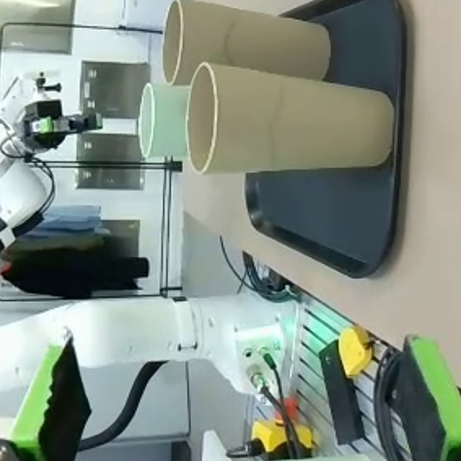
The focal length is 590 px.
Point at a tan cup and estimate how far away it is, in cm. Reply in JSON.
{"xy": [201, 31], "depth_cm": 55.0}
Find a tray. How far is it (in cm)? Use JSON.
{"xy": [334, 215], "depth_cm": 57.2}
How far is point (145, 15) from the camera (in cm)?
436.7
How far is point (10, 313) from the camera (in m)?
4.133
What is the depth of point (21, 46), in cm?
415.1
